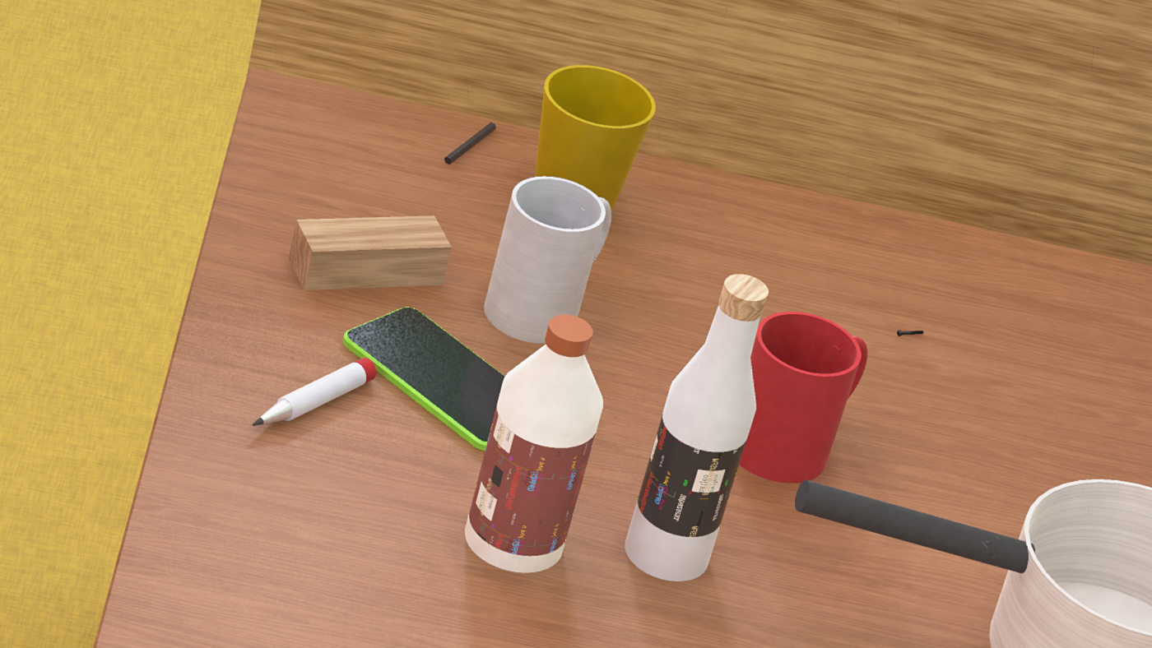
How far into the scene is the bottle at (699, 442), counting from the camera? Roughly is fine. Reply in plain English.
The estimated depth of the bottle at (699, 442) from the camera is 8 ft.
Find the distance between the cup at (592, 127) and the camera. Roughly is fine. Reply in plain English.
In this image, the depth of the cup at (592, 127) is roughly 9 ft.
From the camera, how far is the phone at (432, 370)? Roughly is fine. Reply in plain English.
The phone at (432, 370) is at a depth of 9 ft.
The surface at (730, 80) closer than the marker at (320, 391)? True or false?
False.
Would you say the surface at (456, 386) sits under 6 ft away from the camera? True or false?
False.
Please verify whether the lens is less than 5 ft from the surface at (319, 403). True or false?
False.
